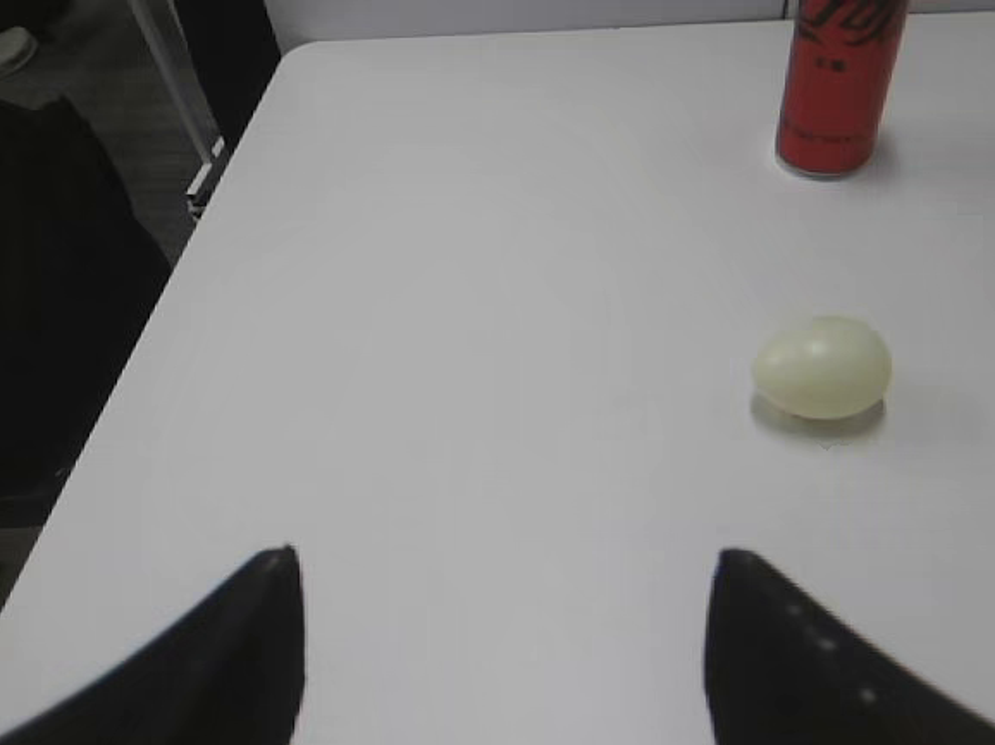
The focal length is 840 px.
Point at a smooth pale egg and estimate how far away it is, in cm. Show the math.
Pixel: (821, 365)
Endpoints: (821, 317), (821, 418)
Apparent size = 418 - 317 = 101 px
Physical size ~ 4.4 cm
Depth = focal length * physical size / apparent size = 840 * 4.4 / 101 = 36.6 cm
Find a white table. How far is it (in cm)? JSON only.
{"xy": [448, 260], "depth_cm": 48.3}
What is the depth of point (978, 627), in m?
0.327
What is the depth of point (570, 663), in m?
0.332
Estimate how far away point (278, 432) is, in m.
0.415
